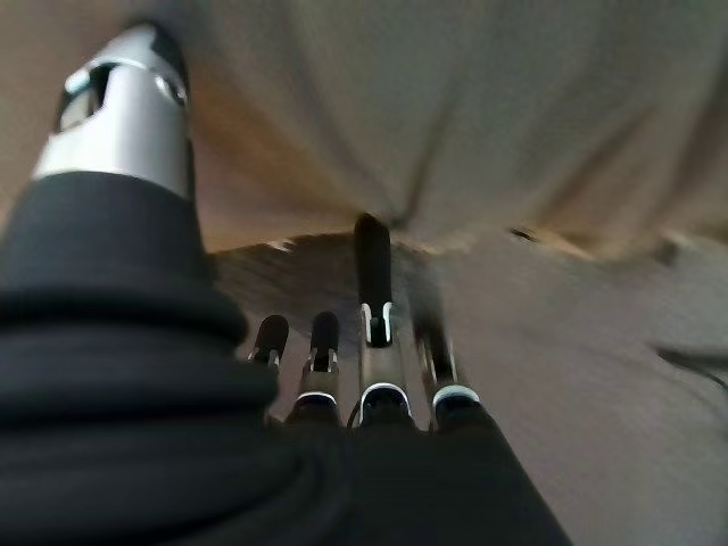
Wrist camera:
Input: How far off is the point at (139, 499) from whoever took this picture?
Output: I'd estimate 4.2 cm.
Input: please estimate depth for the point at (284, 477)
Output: Maybe 5.5 cm.
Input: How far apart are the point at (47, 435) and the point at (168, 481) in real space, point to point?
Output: 1.5 cm
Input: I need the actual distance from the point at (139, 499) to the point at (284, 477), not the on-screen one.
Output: Roughly 2.0 cm in a straight line.
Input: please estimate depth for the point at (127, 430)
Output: About 4.7 cm from the camera.
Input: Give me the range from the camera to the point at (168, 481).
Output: Approximately 4.5 cm.
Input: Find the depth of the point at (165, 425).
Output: The point at (165, 425) sits about 4.9 cm away.
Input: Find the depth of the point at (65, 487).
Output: Somewhere near 4.0 cm.
